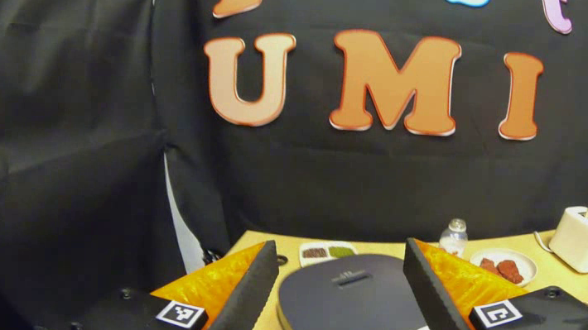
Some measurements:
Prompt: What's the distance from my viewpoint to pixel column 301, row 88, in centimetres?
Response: Approximately 72.5 cm.

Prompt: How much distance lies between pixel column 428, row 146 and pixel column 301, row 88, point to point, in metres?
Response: Approximately 0.409 m.

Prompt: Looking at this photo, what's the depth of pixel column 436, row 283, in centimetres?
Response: Approximately 9.1 cm.

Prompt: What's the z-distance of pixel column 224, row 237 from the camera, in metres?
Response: Approximately 1.129 m.

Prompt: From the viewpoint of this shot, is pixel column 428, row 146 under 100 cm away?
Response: Yes.

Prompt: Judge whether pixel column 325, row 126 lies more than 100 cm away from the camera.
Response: No.

